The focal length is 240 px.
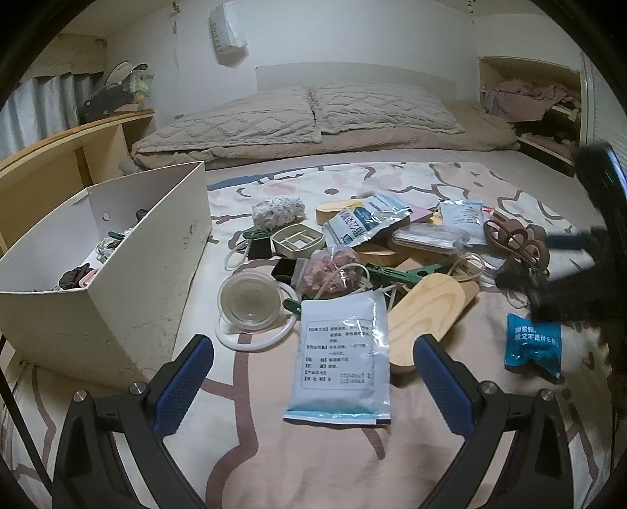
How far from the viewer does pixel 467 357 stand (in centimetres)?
15.1

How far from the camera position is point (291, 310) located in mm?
196

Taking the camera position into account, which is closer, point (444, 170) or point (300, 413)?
point (300, 413)

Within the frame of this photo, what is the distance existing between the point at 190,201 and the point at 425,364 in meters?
0.287

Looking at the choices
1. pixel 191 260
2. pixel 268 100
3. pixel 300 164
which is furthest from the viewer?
pixel 268 100

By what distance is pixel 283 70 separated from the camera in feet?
2.825

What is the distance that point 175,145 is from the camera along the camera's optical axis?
679 mm

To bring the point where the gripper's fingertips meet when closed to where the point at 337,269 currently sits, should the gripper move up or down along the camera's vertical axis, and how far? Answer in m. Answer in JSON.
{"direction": "up", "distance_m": 0.035}

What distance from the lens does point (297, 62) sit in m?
0.842

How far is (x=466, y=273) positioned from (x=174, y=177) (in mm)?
416

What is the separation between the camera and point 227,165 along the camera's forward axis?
73.6 cm

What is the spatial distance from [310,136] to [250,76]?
0.559m

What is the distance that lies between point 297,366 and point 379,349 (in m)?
0.057

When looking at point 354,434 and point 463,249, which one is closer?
point 354,434

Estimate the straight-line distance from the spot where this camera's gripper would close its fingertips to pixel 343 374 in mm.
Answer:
41

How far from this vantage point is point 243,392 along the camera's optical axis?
0.150 metres

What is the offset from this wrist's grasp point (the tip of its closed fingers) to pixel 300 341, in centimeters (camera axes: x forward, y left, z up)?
(3.7, 0.8, -1.7)

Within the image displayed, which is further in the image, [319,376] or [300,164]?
[300,164]

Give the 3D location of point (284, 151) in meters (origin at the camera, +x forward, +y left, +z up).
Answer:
(0.742, 0.091, 0.395)

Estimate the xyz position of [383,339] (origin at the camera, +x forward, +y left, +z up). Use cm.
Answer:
(15.1, -4.8, -4.7)

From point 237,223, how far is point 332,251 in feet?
0.688

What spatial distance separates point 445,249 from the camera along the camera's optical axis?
194 mm

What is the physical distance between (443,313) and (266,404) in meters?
0.140

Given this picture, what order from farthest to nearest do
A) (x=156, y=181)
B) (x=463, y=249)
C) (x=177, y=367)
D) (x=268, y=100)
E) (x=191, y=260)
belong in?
(x=268, y=100), (x=156, y=181), (x=191, y=260), (x=463, y=249), (x=177, y=367)

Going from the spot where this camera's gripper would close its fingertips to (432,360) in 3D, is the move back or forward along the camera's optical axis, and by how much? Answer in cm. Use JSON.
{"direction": "back", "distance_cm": 4.5}

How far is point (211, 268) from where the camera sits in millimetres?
283

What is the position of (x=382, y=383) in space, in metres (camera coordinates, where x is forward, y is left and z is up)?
(0.135, -0.045, -0.073)
